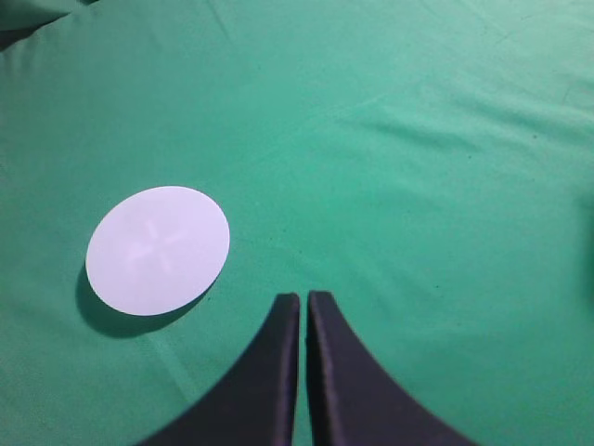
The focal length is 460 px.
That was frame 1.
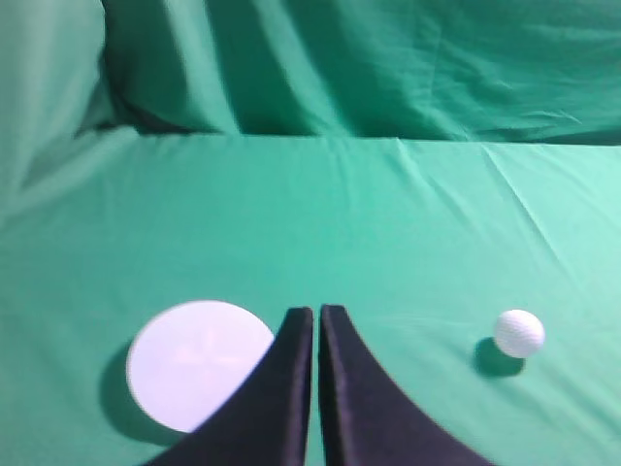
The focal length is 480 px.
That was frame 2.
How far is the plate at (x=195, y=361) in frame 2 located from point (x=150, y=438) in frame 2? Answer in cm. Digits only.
6.3
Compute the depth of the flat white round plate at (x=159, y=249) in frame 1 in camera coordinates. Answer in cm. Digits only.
38.2
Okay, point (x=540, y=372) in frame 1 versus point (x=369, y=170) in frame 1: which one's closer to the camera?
point (x=540, y=372) in frame 1
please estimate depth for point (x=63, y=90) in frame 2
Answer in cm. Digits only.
56.2
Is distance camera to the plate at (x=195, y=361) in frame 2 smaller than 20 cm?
No
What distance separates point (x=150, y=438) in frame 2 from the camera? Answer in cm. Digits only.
33.6
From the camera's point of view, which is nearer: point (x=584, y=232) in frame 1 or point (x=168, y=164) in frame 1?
point (x=584, y=232) in frame 1
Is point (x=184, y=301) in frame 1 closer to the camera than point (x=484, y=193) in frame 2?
Yes
